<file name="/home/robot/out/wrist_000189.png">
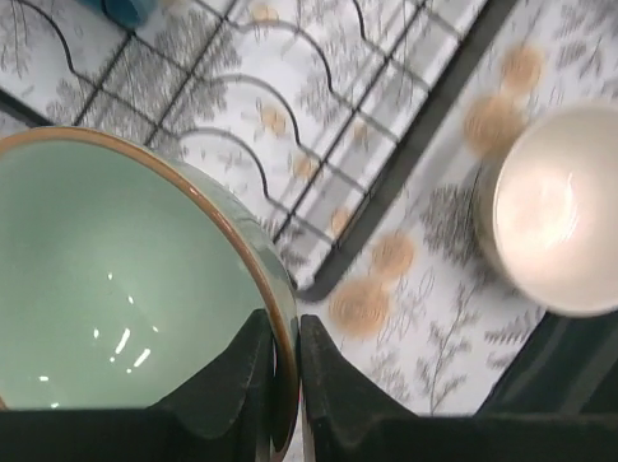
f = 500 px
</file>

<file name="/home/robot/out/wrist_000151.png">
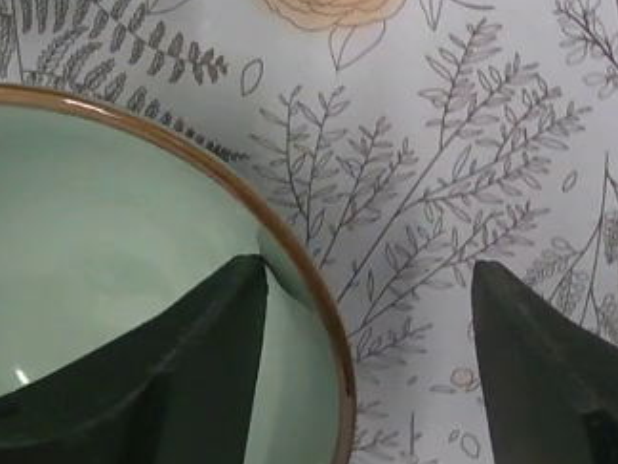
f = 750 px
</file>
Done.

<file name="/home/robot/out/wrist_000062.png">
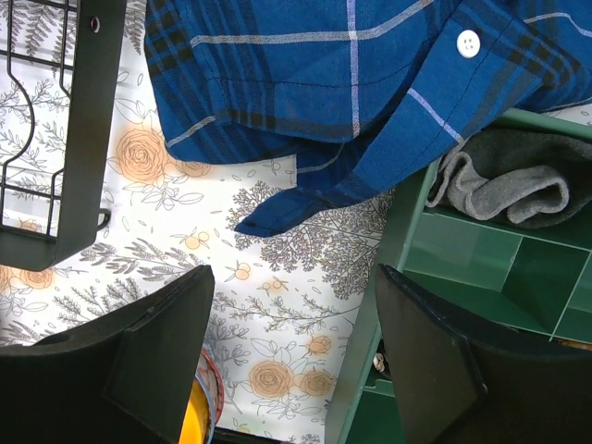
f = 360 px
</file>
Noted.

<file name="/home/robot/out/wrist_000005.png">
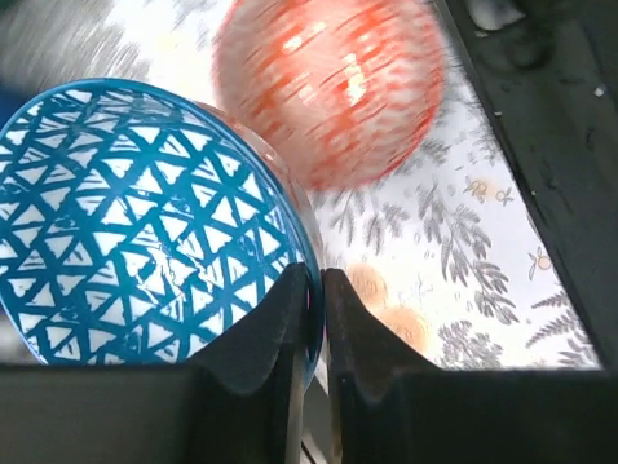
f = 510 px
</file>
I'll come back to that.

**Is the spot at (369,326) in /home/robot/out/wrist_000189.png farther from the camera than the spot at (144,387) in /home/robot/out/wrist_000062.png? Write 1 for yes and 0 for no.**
1

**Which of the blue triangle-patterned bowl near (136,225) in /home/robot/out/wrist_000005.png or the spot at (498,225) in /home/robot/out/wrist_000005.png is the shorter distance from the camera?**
the blue triangle-patterned bowl near (136,225) in /home/robot/out/wrist_000005.png

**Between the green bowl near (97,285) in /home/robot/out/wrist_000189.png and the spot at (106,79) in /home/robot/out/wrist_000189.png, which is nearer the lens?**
the green bowl near (97,285) in /home/robot/out/wrist_000189.png

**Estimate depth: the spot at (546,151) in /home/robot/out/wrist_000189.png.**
approximately 0.34 meters

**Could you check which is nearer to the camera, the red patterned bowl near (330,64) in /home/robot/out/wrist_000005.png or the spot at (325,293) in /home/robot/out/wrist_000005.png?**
the spot at (325,293) in /home/robot/out/wrist_000005.png

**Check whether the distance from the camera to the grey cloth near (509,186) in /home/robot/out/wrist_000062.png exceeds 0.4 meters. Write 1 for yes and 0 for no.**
0

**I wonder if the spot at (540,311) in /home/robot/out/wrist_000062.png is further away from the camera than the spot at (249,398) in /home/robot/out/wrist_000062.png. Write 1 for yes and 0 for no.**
0

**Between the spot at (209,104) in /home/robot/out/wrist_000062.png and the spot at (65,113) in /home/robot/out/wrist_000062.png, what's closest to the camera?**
the spot at (209,104) in /home/robot/out/wrist_000062.png

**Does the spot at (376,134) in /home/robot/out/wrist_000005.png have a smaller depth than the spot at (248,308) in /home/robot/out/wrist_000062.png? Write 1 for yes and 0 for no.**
1

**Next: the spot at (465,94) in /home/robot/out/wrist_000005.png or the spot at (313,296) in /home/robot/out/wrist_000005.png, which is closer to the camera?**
the spot at (313,296) in /home/robot/out/wrist_000005.png

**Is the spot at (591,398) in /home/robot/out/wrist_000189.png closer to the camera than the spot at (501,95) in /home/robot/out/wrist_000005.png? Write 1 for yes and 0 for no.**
0

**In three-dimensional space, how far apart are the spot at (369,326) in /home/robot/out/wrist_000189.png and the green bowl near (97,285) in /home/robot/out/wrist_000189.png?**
approximately 0.21 meters

